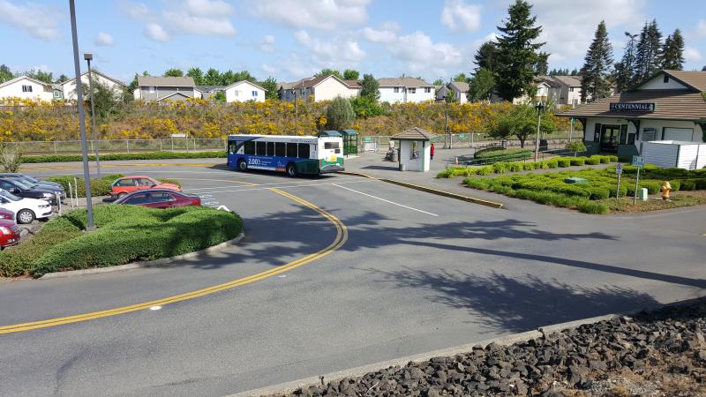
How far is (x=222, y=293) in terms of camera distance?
11656mm

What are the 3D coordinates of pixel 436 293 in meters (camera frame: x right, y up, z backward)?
(1.94, -2.20, -11.45)

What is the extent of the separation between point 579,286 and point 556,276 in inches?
32.3

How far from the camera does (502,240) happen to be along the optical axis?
1664 centimetres

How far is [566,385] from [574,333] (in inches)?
84.6

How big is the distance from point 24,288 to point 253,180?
2232cm

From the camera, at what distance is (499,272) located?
42.7ft

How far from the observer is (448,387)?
6.72 meters

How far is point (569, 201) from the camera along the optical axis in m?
22.5

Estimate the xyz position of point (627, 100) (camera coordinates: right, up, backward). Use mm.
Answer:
(23229, 8315, -41656)

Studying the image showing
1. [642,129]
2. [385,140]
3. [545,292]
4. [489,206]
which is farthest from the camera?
[385,140]

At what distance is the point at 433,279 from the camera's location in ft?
41.0

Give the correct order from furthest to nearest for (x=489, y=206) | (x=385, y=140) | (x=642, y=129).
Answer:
(x=385, y=140) → (x=642, y=129) → (x=489, y=206)

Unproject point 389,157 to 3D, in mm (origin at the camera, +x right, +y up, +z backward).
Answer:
(3185, 3569, -42875)

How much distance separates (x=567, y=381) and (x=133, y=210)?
16.0 meters

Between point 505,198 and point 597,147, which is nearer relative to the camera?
point 505,198

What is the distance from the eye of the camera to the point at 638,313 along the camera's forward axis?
9.54 m

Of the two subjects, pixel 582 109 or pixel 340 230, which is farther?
pixel 582 109

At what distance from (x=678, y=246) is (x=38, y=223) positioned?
24.1 m

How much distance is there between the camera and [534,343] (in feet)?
26.8

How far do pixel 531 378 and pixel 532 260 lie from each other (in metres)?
7.73

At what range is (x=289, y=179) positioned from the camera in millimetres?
34812

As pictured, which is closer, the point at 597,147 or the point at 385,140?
the point at 597,147
